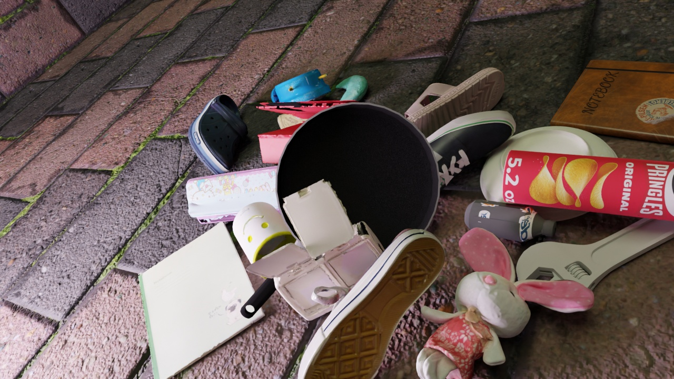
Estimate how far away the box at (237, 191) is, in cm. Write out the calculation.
Edges: (187, 202), (275, 190)
Physical size parallel to the image plane ≈ 15.8 cm
Apparent size = √((275 - 187)² + (202 - 190)²) = 89 px
Focal length ≈ 480 px
Distance from the camera = focal length × physical size / apparent size = 480 × 15.8 / 89 = 85.2 cm
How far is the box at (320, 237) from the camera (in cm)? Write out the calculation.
Edges: (342, 202), (242, 314)
Physical size parallel to the image plane ≈ 18.5 cm
Apparent size = √((342 - 242)² + (314 - 202)²) = 150 px
Distance from the camera = focal length × physical size / apparent size = 480 × 18.5 / 150 = 59.2 cm
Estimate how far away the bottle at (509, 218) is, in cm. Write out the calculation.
Edges: (464, 215), (555, 229)
Physical size parallel to the image plane ≈ 11.9 cm
Apparent size = √((555 - 464)² + (229 - 215)²) = 92 px
Distance from the camera = focal length × physical size / apparent size = 480 × 11.9 / 92 = 62.1 cm
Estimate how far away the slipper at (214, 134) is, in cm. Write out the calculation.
Edges: (237, 107), (198, 158)
Physical size parallel to the image plane ≈ 13.9 cm
Apparent size = √((237 - 198)² + (158 - 107)²) = 64 px
Distance from the camera = focal length × physical size / apparent size = 480 × 13.9 / 64 = 104.2 cm
